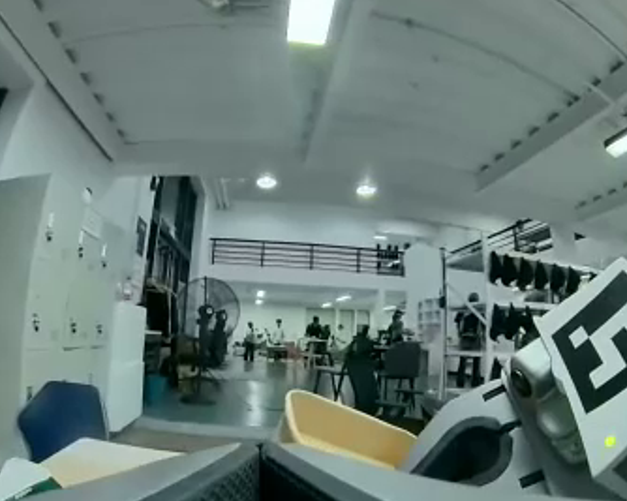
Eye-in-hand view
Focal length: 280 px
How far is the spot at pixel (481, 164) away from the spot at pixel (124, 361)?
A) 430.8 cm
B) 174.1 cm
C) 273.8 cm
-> A
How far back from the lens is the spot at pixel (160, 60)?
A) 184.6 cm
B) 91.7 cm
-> A
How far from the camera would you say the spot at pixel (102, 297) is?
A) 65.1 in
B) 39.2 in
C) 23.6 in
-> A
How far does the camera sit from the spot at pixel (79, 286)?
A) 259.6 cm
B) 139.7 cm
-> B
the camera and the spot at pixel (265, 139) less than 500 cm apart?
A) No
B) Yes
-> B
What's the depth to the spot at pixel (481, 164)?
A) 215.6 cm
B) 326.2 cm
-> B
